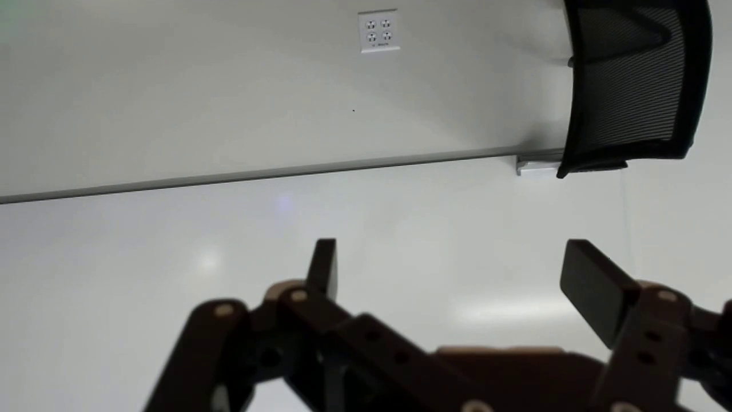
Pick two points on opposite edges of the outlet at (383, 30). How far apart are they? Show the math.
Actual size ≈ 11.4 cm
Edge pixels: (359, 33), (399, 29)
Size in the image = √((399 − 359)² + (33 − 29)²) = 40 px
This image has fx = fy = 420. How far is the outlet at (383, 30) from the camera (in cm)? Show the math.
Depth = focal length × actual size / size in the image = 420 × 11.4 / 40 = 119.7 cm
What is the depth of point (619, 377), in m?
0.08
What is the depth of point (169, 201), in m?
1.26
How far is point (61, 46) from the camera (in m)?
1.21
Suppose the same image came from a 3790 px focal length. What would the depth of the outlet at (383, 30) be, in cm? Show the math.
Depth = focal length × actual size / size in the image = 3790 × 11.4 / 40 = 1080.2 cm
